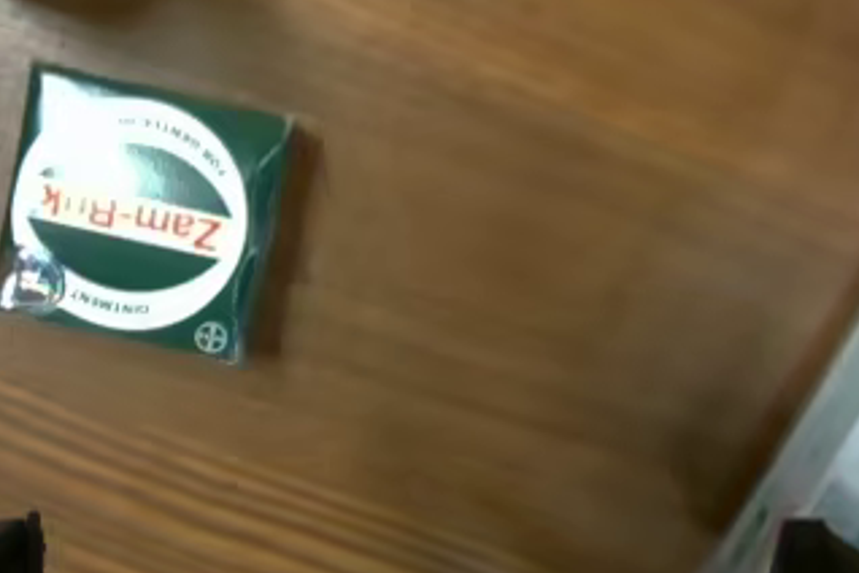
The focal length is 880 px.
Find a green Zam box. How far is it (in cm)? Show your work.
Location: (149, 168)
Opposite edges: (15, 186), (269, 242)
Size in pixels = √((269 - 15)² + (242 - 186)²) = 260 px
Physical size ≈ 6.1 cm
Distance = focal length × physical size / size in pixels = 880 × 6.1 / 260 = 20.6 cm
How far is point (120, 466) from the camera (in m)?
0.241
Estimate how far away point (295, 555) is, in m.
0.248
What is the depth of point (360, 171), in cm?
24.1
